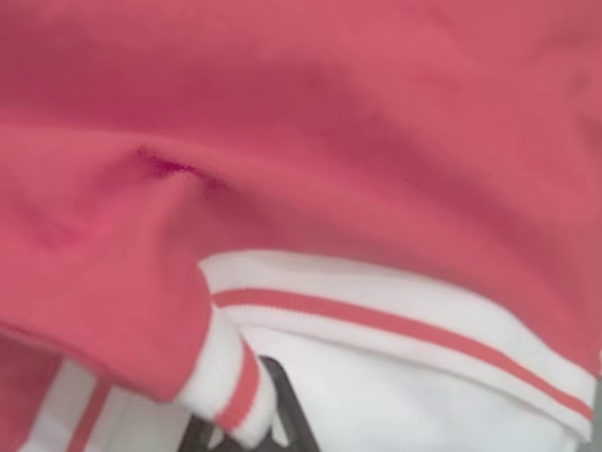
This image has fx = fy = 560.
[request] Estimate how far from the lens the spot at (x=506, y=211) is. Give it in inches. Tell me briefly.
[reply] Close to 5.1 in.
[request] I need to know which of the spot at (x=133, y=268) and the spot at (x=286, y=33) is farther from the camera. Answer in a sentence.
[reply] The spot at (x=286, y=33), it's more distant.
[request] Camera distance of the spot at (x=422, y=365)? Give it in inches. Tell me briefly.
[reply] Roughly 4.4 in from the viewpoint.
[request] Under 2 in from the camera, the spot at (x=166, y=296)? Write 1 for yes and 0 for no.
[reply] 0
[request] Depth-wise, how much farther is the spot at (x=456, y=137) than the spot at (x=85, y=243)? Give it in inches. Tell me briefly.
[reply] About 1.5 in.
